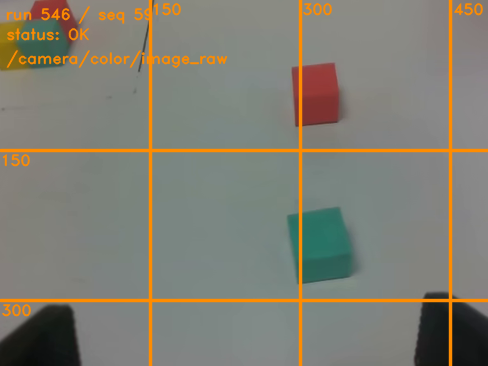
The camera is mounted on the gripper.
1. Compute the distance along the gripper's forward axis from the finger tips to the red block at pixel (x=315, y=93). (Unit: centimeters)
35.6
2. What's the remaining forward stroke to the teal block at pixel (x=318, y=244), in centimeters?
22.6
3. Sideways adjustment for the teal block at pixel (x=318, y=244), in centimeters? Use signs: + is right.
6.7
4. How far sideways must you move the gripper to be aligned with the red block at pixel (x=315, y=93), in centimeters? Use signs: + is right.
8.1
